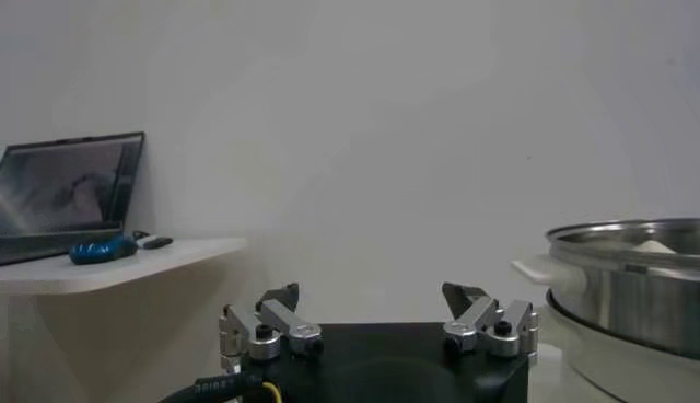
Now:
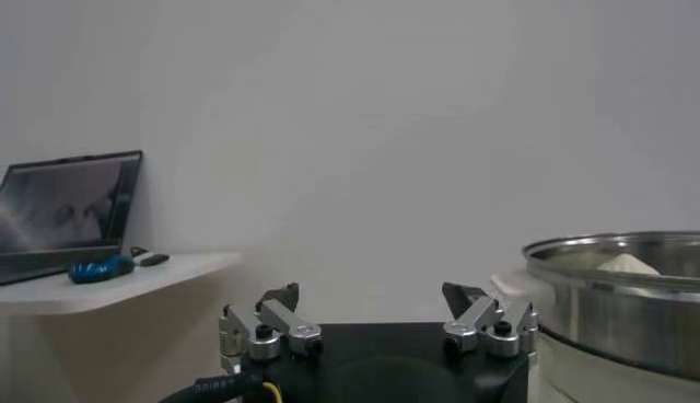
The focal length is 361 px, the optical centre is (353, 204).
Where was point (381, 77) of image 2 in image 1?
[392, 57]
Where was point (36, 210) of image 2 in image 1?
[35, 192]
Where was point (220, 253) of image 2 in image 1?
[224, 237]
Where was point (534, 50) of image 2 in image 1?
[553, 30]
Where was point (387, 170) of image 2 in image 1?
[398, 153]
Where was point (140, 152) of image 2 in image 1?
[142, 134]
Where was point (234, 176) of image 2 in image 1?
[239, 159]
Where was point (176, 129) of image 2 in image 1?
[179, 110]
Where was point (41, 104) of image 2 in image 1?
[38, 82]
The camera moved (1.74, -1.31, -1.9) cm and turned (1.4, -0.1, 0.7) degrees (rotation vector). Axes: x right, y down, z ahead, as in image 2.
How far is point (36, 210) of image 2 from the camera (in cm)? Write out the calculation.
Same point in image 1: (35, 192)
Lens distortion: small
With the camera's turn undone = (35, 192) rotated by (-1.4, 0.1, -0.7) degrees = (36, 205)
Disparity in y = 205 - 210 = -5 px, too small to triangulate
Depth by eye: about 76.7 cm
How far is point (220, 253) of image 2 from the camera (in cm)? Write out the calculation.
Same point in image 1: (224, 237)
Lens distortion: small
With the camera's turn undone = (224, 237) rotated by (-1.4, 0.1, -0.7) degrees = (225, 247)
Disparity in y = 247 - 253 = -6 px, too small to triangulate
Depth by eye: about 72.0 cm
